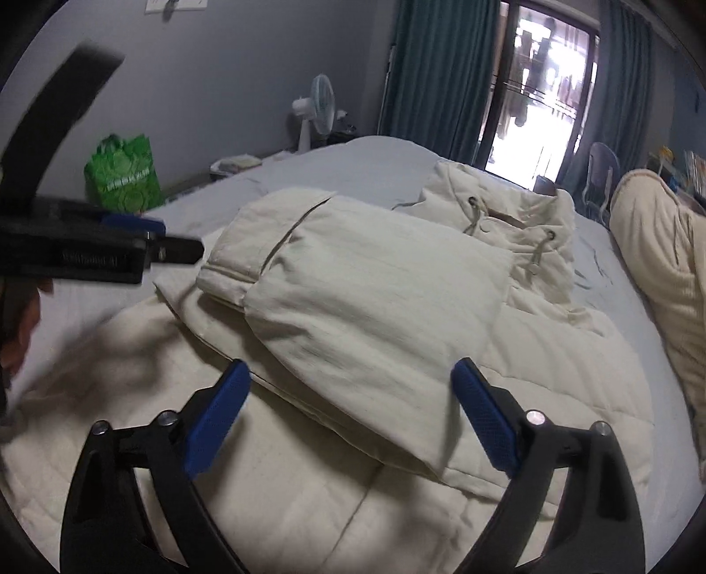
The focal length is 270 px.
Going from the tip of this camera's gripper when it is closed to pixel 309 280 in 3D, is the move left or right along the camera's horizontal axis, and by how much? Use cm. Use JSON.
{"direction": "left", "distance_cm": 2.1}

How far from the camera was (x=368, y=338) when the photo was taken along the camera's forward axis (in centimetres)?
11.5

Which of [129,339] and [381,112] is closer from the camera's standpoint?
[129,339]

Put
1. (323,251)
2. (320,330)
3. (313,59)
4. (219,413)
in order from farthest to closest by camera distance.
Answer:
(313,59) → (323,251) → (320,330) → (219,413)

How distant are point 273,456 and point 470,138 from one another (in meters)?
2.36

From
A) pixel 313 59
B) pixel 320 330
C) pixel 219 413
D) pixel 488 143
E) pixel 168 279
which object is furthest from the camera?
pixel 488 143

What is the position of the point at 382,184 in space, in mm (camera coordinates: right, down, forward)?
(59, -217, 533)

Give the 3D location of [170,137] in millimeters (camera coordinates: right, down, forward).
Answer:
(-926, -770, 984)

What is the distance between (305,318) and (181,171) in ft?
5.02

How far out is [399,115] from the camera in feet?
6.51

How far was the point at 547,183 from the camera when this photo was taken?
1441mm

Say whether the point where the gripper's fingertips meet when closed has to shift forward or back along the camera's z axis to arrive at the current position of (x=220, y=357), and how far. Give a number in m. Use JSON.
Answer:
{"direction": "forward", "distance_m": 0.036}

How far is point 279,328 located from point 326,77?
1778 millimetres

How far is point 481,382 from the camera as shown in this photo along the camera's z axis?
3.47 inches

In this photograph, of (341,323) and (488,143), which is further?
(488,143)

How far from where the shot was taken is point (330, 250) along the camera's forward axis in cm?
13.8

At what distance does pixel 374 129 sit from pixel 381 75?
0.54 meters

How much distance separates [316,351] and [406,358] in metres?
0.04

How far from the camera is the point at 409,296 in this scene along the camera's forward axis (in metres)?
0.12

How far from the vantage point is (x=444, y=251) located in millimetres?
145

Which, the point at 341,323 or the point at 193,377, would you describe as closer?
the point at 341,323

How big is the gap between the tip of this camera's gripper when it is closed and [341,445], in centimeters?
5.9

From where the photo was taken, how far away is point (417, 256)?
0.14 metres

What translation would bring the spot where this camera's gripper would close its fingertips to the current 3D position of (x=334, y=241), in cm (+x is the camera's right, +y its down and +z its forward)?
(-1.1, -6.2, 1.3)

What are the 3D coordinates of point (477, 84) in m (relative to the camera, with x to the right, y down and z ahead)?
(0.959, -1.584, 1.502)

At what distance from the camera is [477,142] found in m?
1.83

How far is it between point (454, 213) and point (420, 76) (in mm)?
2190
